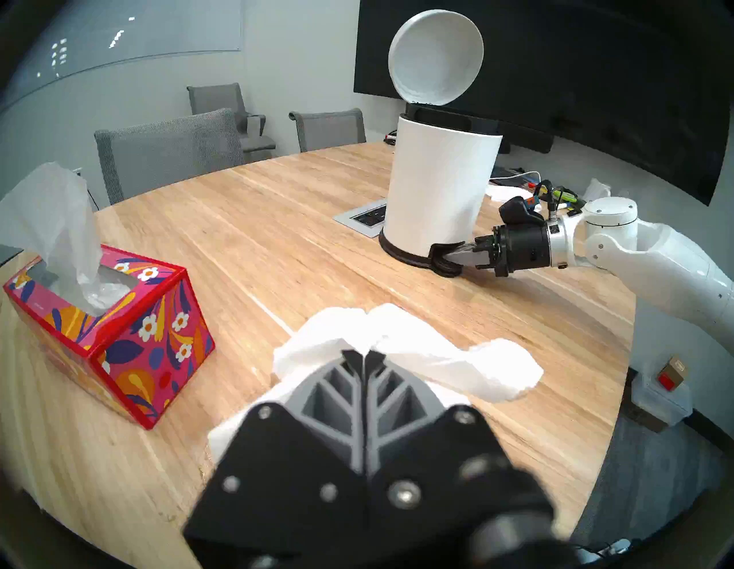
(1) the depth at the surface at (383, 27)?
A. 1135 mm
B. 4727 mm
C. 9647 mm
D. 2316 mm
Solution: A.
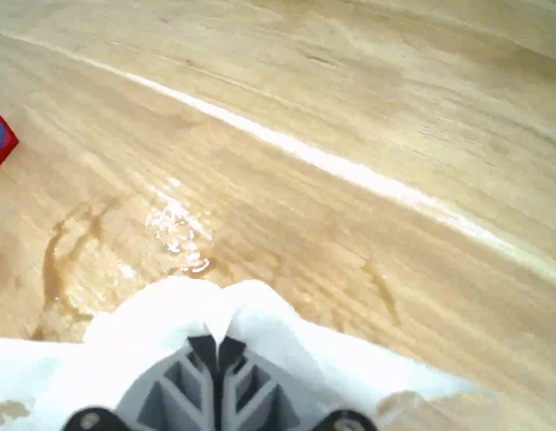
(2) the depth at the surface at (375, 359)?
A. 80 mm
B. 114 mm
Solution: B.
